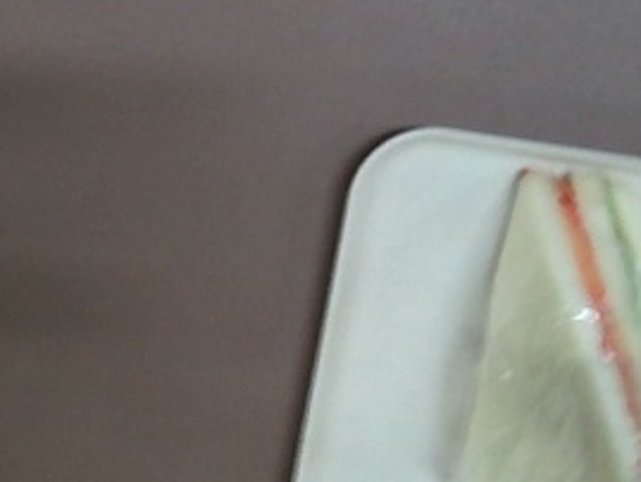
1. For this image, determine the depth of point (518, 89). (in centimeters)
40.0 centimeters.
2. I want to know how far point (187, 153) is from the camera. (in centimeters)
39.2 centimeters.
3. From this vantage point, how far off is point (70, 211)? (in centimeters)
39.2 centimeters.
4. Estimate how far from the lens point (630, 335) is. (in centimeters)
41.5 centimeters.
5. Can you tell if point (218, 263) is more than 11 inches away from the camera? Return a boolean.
True
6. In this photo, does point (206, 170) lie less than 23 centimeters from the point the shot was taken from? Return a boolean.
False
